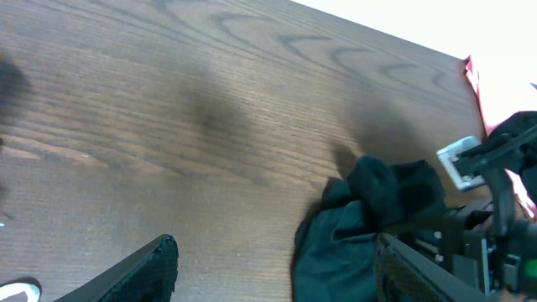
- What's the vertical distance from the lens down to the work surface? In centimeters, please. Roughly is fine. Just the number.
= 31
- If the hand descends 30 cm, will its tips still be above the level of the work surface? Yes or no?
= no
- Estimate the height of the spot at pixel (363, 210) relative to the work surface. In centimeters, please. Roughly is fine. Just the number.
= 2
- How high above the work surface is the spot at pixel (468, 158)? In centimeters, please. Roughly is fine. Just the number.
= 18
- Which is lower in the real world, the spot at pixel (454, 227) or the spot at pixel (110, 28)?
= spot at pixel (110, 28)
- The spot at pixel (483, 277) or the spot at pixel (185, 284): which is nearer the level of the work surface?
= spot at pixel (185, 284)
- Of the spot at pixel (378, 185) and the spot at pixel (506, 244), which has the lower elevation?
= spot at pixel (378, 185)
